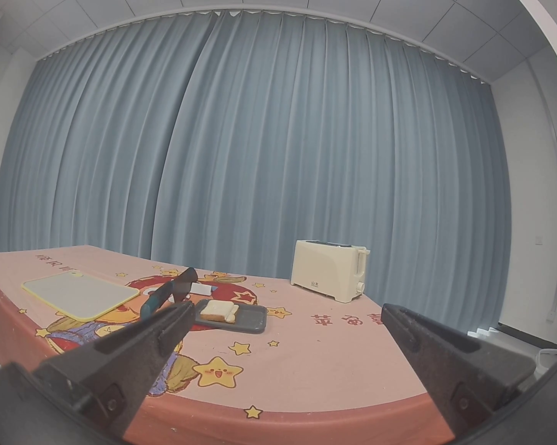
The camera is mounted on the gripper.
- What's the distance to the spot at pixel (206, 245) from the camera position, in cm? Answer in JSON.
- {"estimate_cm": 124.5}
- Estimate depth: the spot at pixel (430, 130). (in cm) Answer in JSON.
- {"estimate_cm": 127.3}
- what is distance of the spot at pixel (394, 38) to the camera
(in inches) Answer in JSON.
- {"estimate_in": 50.3}
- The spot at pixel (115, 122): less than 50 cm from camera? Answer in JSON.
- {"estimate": false}
